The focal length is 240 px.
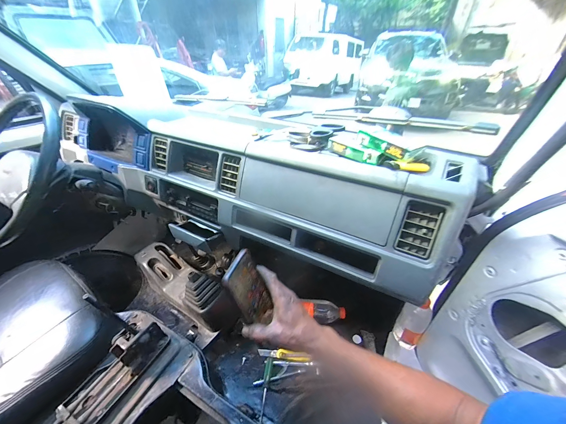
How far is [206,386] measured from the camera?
1.854 feet

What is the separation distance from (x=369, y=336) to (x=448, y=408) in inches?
21.74

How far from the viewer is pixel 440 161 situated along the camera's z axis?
1.307 ft

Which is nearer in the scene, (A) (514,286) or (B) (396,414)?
(B) (396,414)

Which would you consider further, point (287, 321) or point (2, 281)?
point (2, 281)

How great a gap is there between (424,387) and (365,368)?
85 mm

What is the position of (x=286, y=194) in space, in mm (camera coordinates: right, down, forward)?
(6, -35, 465)

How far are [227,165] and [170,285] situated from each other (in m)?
0.66

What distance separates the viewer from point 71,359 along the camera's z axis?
1.877 ft

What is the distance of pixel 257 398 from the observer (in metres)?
0.71

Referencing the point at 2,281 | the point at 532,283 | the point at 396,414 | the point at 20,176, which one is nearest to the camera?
the point at 396,414

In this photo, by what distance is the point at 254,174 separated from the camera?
489 millimetres

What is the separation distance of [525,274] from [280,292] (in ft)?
1.50

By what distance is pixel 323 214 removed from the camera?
0.44m

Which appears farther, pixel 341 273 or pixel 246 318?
pixel 341 273

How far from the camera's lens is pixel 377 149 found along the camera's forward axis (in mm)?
415

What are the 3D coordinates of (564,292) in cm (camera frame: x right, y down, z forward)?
(46.7, 13.4, 39.5)

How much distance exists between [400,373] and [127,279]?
1.06 meters

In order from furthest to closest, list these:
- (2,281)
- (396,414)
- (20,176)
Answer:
(2,281) > (20,176) > (396,414)

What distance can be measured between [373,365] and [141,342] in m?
0.52

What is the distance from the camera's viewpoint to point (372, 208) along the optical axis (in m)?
0.40

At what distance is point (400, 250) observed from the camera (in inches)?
15.13

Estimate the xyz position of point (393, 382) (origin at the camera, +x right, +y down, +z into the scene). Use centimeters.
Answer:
(16.2, 25.1, 35.0)
